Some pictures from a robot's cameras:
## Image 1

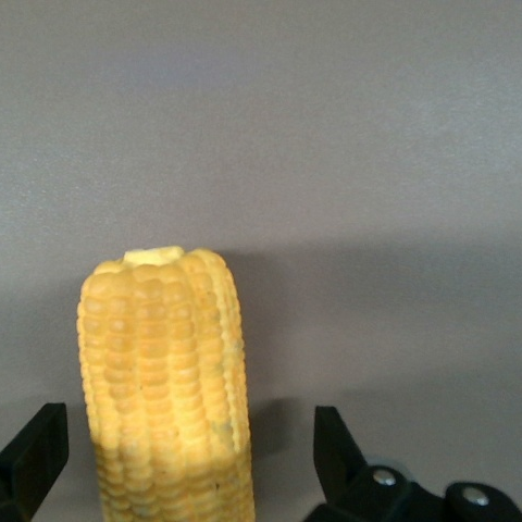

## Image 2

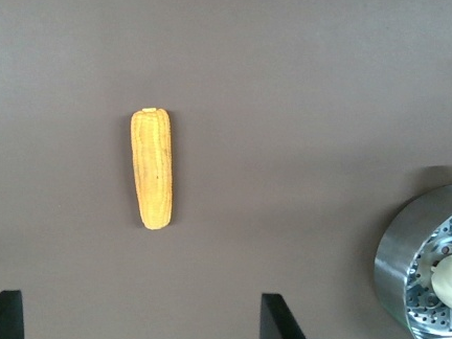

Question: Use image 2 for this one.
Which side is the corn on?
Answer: left

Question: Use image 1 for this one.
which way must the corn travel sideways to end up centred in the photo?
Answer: right

